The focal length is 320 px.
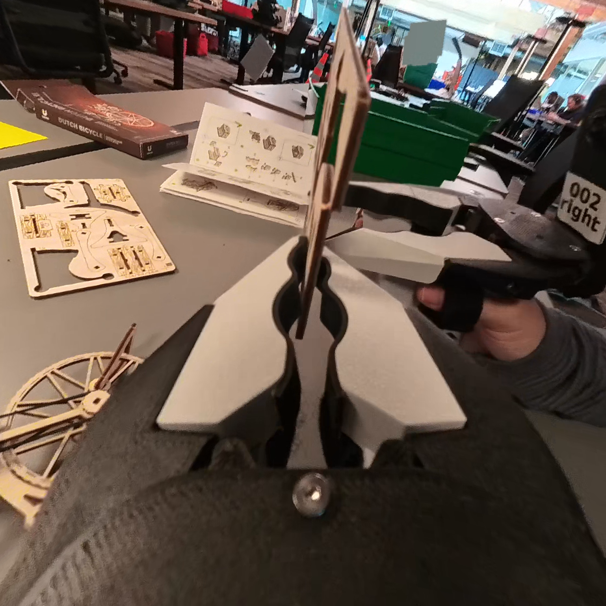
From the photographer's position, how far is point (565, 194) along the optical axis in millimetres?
186

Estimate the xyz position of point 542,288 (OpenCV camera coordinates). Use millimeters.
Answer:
(121, -8, 155)

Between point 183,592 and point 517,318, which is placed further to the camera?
point 517,318

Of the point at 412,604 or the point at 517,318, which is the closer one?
the point at 412,604

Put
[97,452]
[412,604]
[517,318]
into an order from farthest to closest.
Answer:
[517,318], [97,452], [412,604]

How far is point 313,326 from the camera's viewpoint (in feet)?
0.83

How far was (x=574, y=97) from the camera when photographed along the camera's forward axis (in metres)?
4.32

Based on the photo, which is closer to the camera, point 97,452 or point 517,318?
point 97,452

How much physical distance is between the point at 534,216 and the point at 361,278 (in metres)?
0.17

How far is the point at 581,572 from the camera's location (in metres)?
0.05

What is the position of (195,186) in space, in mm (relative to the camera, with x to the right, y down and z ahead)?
(-123, -136, 361)

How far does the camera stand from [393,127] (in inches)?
19.80

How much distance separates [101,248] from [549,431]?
0.37 metres

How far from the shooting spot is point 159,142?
15.83 inches

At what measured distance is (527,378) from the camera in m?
0.23

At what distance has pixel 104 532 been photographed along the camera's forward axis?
51mm

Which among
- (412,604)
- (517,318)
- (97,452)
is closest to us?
(412,604)

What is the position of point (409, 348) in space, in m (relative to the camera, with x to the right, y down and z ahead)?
(0.028, 0.011, 0.082)

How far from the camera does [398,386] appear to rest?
7.3 cm

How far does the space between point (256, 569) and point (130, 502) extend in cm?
2.3

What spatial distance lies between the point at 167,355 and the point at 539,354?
0.790 ft

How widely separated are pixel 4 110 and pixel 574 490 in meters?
0.69

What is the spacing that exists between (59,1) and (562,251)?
2.34 meters
